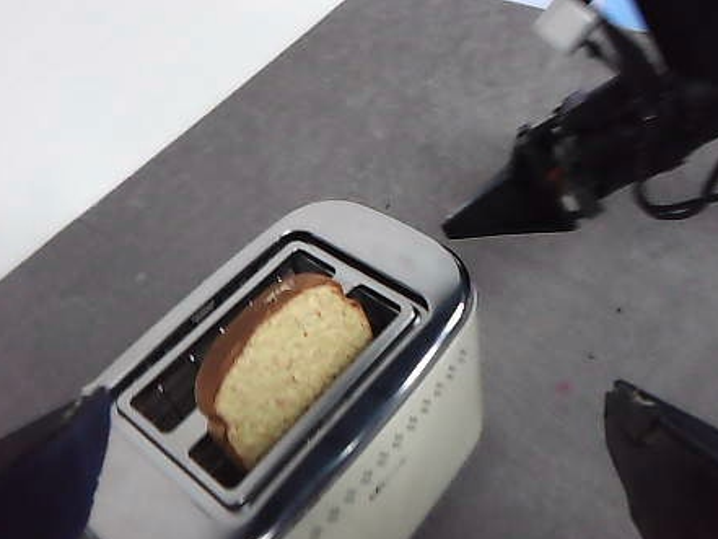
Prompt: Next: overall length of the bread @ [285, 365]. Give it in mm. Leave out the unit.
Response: 104

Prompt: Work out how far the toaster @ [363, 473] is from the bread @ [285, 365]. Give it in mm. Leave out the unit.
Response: 72

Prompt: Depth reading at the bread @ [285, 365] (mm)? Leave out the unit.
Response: 396

